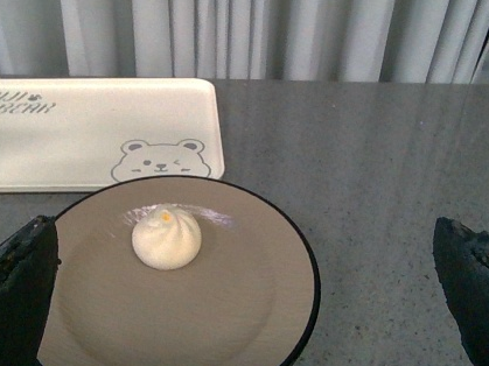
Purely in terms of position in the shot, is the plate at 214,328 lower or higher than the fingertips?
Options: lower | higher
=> lower
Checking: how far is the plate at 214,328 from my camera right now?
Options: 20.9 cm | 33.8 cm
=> 33.8 cm
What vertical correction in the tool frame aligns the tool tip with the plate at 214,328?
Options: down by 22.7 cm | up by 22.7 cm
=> down by 22.7 cm
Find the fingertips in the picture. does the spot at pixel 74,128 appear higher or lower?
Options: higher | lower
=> higher
